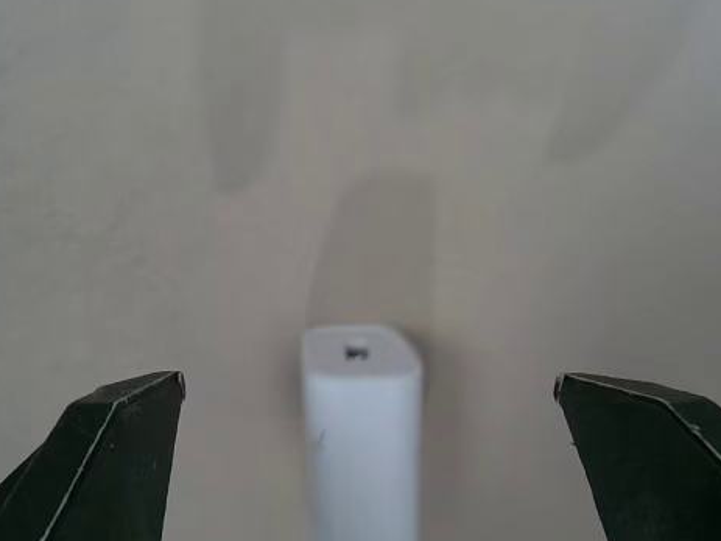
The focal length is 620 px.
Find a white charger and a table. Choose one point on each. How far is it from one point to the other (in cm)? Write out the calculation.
White charger: pixel (362, 456), depth ≈ 13.2 cm
Table: pixel (19, 189), depth ≈ 14.1 cm
Offset in the image plane ≈ 9.8 cm
Depth offset = 14.1 - 13.2 = 0.9 cm
Straight-line distance = √(offset in the image plane² + depth offset²) = √(9.8² + 0.9²) = 9.8 cm
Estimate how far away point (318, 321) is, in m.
0.157
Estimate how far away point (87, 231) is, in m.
0.145
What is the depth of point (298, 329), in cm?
15.6
